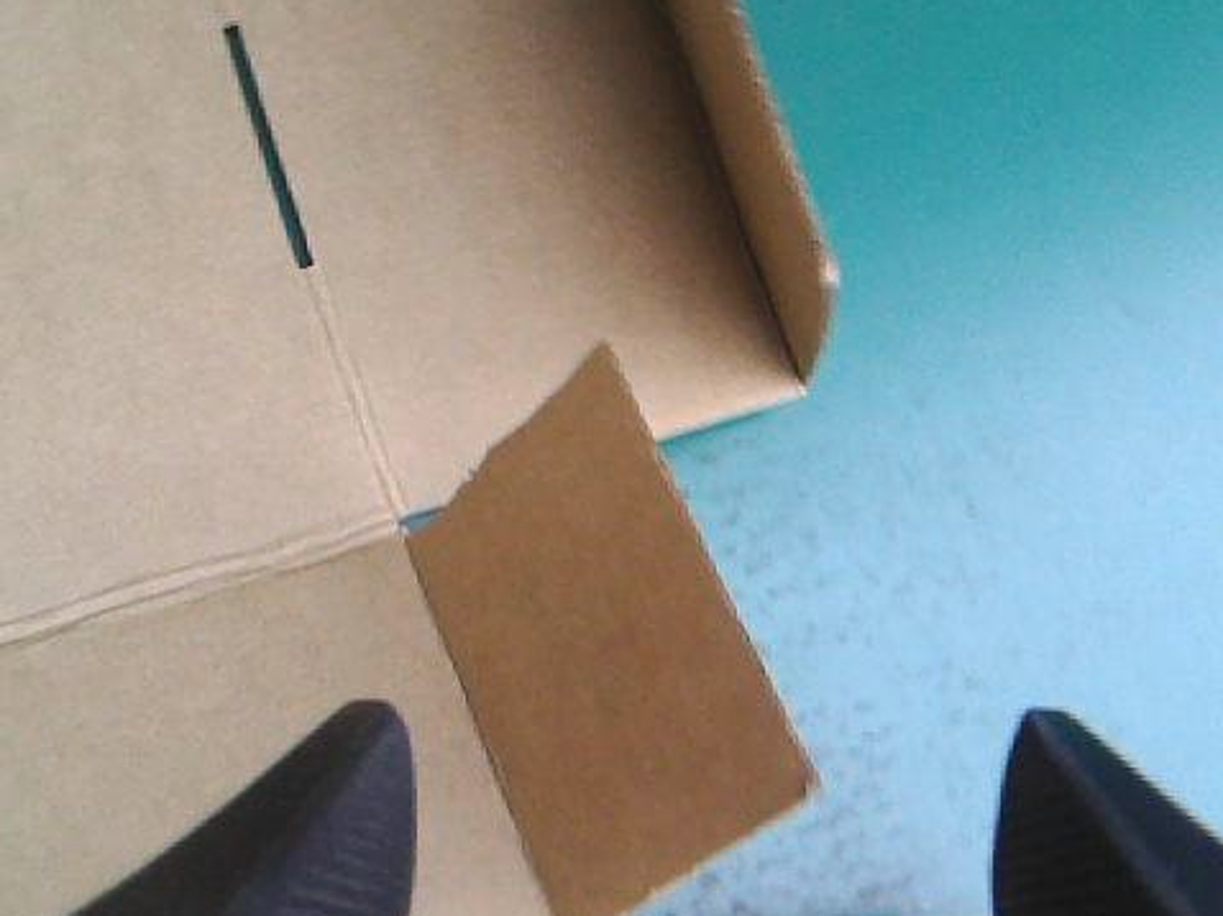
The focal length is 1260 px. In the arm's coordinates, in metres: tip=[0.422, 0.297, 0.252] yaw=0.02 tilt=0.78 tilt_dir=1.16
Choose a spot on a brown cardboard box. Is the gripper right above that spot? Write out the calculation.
Brown cardboard box: at (175, 392)
Going straight down, the gripper lands at: (404, 848)
Error right in the image ~ -0.055 m
Error up in the image ~ 0.088 m
Image right, in the arm's axes = (cos(yaw), sin(yaw)) = (cos(0.02), sin(0.02)) = (1.000, 0.020)
Image up, in the arm's axes = (-sin(yaw), cos(yaw)) = (-0.020, 1.000)
Move = error right * image right + error up * image up = -0.055 * (1.000, 0.020) + 0.088 * (-0.020, 1.000) = (-0.057, 0.087) m
Target = tip + move = (0.422, 0.297) + (-0.057, 0.087) = (0.365, 0.384) m
Distance to move = sqrt((-0.057)**2 + 0.087**2) = 0.104 m
Lined up (within 0.02 m)? 0.104 >= 0.02, so no
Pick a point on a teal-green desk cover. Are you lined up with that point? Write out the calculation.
Teal-green desk cover: at (1147, 446)
Going straight down, the gripper lands at: (404, 848)
Error right in the image ~ 0.198 m
Error up in the image ~ 0.115 m
Image right, in the arm's axes = (cos(yaw), sin(yaw)) = (cos(0.02), sin(0.02)) = (1.000, 0.020)
Image up, in the arm's axes = (-sin(yaw), cos(yaw)) = (-0.020, 1.000)
Move = error right * image right + error up * image up = 0.198 * (1.000, 0.020) + 0.115 * (-0.020, 1.000) = (0.196, 0.119) m
Target = tip + move = (0.422, 0.297) + (0.196, 0.119) = (0.618, 0.416) m
Distance to move = sqrt(0.196**2 + 0.119**2) = 0.229 m
Lined up (within 0.02 m)? 0.229 >= 0.02, so no
